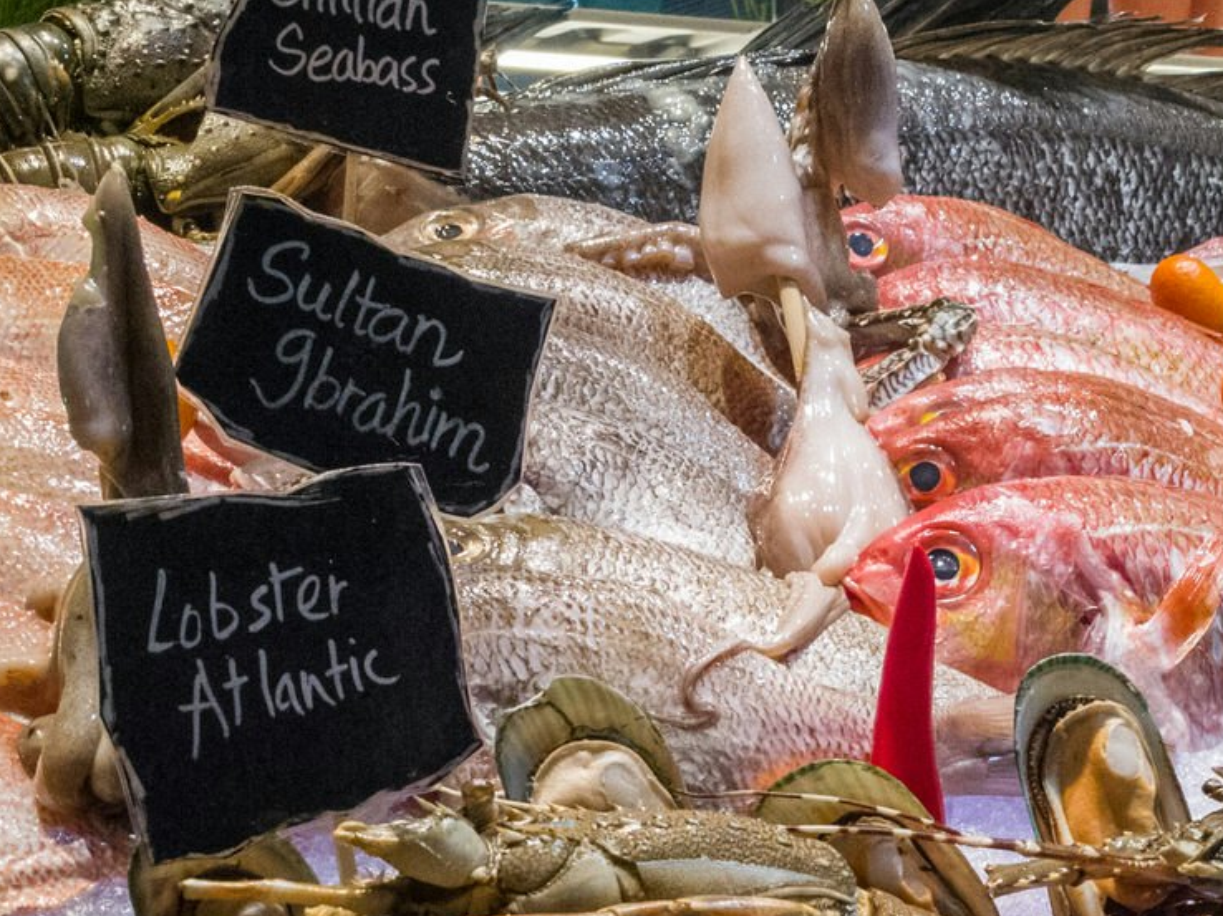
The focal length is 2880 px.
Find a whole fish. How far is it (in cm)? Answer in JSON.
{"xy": [971, 151], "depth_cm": 169.6}
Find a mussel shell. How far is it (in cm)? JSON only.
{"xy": [1091, 766], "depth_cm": 105.8}
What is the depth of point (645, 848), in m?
0.871
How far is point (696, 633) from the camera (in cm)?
110.4
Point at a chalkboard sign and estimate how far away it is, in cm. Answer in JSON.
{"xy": [277, 651], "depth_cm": 87.0}
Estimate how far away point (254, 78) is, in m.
1.078
